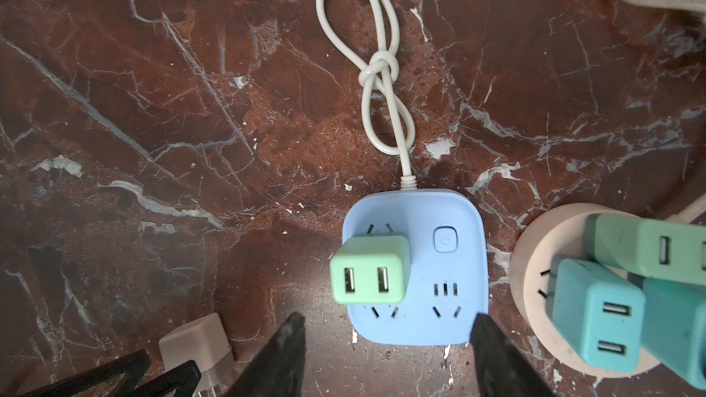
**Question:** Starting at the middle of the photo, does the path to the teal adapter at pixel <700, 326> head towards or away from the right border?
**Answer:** towards

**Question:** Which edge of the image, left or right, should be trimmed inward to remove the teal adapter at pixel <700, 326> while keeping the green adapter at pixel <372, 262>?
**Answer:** right

